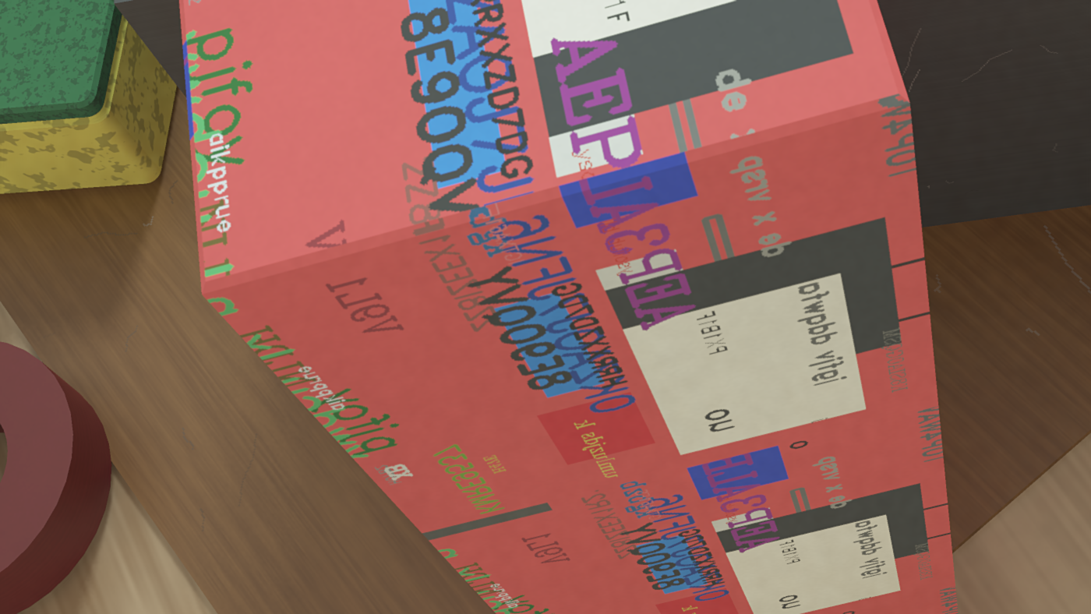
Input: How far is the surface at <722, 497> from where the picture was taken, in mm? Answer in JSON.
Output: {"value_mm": 238}
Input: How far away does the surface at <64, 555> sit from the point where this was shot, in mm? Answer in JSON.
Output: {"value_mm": 387}
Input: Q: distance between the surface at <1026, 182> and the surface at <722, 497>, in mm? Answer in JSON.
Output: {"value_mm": 156}
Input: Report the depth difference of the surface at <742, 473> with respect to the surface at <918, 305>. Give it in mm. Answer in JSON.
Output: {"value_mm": 35}
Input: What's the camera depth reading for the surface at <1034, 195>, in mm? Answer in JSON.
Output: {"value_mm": 368}
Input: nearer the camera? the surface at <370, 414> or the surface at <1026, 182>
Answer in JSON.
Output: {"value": "surface at <370, 414>"}
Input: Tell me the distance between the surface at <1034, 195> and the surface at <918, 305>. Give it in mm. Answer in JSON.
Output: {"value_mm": 184}
